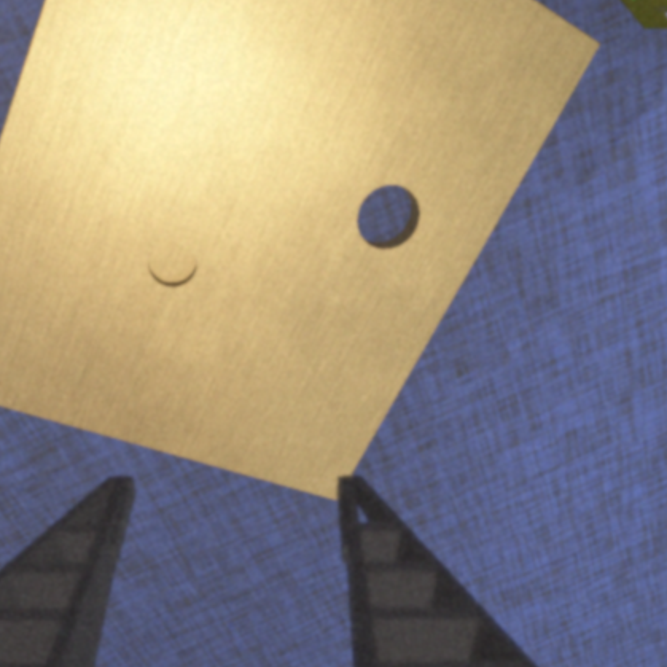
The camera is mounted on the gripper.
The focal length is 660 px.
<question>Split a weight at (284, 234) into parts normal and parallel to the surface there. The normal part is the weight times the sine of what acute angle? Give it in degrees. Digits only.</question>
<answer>90</answer>
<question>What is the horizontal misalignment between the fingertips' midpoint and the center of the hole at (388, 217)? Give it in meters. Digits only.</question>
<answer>0.08</answer>
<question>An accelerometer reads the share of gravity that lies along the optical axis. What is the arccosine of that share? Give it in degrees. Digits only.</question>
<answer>28</answer>
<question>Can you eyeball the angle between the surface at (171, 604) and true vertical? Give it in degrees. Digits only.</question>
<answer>90</answer>
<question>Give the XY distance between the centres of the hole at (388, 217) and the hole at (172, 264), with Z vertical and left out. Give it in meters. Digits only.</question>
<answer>0.08</answer>
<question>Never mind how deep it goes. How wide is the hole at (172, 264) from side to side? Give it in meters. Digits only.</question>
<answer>0.02</answer>
